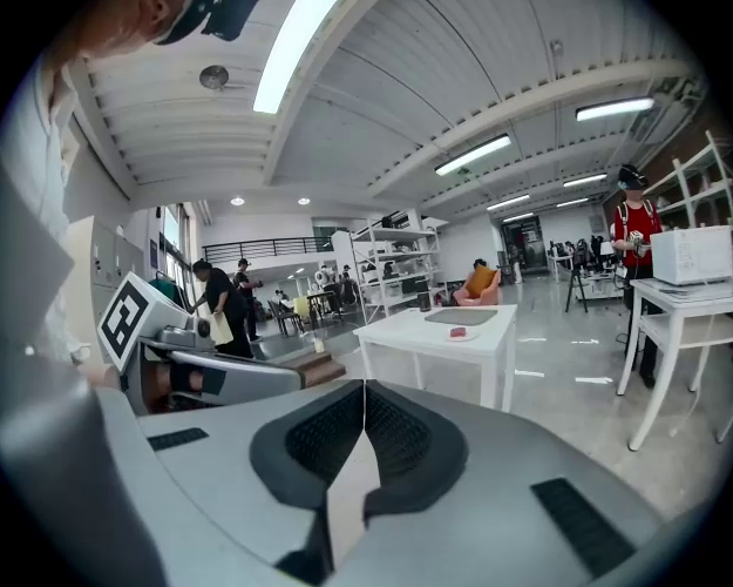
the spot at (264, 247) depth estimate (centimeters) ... 693.9
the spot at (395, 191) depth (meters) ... 3.711
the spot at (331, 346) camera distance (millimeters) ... 2600
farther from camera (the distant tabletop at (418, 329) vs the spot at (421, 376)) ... spot at (421, 376)
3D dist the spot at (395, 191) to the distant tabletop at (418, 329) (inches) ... 149.7
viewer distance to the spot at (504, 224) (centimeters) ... 516.2
